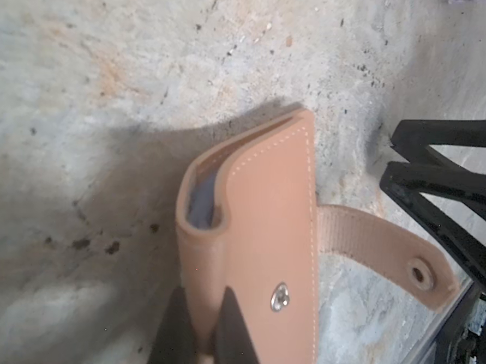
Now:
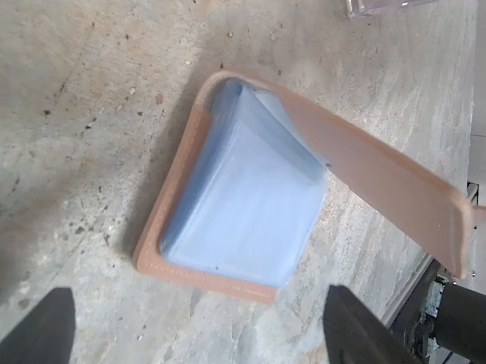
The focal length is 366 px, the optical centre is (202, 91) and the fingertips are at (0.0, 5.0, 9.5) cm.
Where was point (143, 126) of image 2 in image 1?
[272, 66]
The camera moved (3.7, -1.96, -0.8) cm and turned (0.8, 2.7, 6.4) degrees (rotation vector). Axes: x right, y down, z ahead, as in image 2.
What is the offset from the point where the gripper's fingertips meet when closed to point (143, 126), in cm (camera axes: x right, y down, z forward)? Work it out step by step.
Same point in image 1: (272, 66)
Lens distortion: small
Corrected for the turn = (272, 66) rotated by (-0.8, -2.7, -6.4) degrees = (251, 65)
Disparity in x = 251 − 143 = 108 px
Pixels from centre = 251 − 202 = 49 px
Depth = (focal length × move right − pixels from centre × move ahead) ÷ disparity = (366 × 3.7 − 49 × (-0.8)) ÷ 108 = (1354.2 − (-39.2)) ÷ 108 = 1393.4 ÷ 108 = 12.9 cm
Right of the camera = (x − centre x) × depth ÷ focal length = (143 − 202) × 12.9 ÷ 366 = -2.1 cm
Down from the camera = (y − centre y) × depth ÷ focal length = (126 − 91) × 12.9 ÷ 366 = 1.2 cm
Offset = (right, down, depth) − fingertips = (-2.1, 1.2, 12.9) − (0.0, 5.0, 9.5) = (-2.1, -3.8, 3.4) cm
Between the fingers? no
